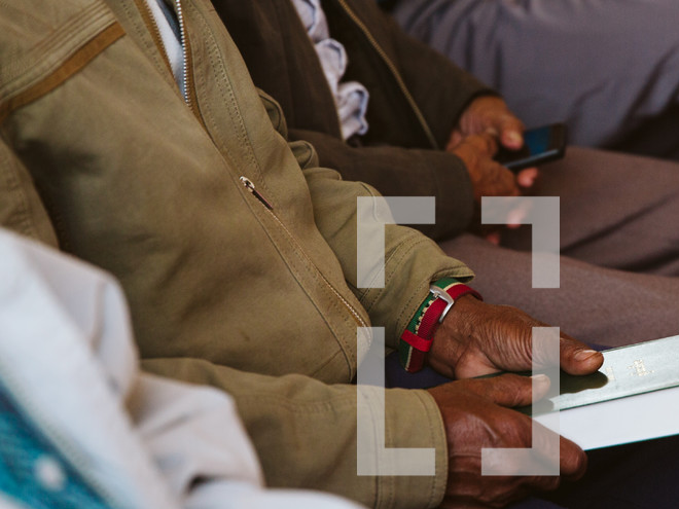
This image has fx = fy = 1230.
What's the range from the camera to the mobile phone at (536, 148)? The distance from the camera to the mobile phone at (536, 148) is 146.5 cm.
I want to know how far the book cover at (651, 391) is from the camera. The book cover at (651, 391) has a depth from the camera of 92.1 cm.
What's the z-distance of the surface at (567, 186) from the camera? Measured from the camera, the surface at (567, 186) is 151.9 cm away.
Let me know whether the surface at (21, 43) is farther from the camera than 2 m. nope
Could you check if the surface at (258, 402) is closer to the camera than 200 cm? yep
